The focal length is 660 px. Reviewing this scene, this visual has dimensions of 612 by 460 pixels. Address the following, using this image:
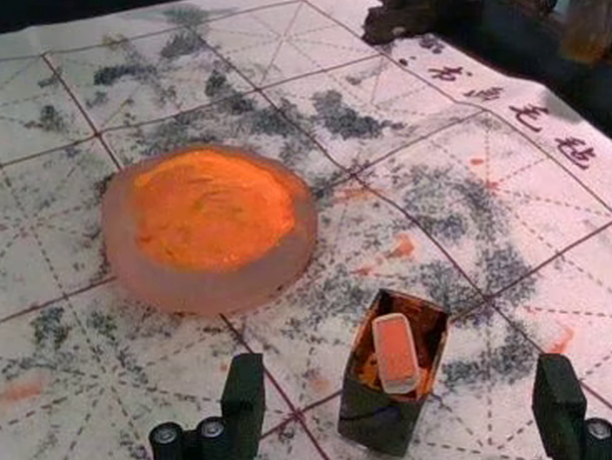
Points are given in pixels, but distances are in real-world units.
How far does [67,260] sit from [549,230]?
22.2 cm

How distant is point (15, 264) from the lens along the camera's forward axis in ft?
0.96

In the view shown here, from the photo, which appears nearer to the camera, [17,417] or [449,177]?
[17,417]

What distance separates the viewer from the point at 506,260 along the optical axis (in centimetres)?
29.9

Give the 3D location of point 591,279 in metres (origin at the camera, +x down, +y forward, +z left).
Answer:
(0.023, 0.291, -0.130)

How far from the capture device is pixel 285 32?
0.46 metres

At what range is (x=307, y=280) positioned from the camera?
288 millimetres

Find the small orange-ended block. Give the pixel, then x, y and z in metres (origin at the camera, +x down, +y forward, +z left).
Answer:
(394, 354), at (0.034, 0.182, -0.024)

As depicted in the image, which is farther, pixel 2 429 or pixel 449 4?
pixel 449 4

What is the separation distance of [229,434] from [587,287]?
20.2cm

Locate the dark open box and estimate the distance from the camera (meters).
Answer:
[382,422], 0.215 meters

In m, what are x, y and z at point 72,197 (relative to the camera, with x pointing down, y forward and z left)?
(-0.016, 0.327, 0.111)

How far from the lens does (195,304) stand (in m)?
0.27

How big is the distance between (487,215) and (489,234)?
1.2 cm

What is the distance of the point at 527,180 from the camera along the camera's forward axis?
0.34m

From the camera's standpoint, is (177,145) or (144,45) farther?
(144,45)

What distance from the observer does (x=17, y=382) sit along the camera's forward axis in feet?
0.83

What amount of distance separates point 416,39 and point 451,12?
0.115 ft

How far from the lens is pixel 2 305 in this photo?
0.28 m
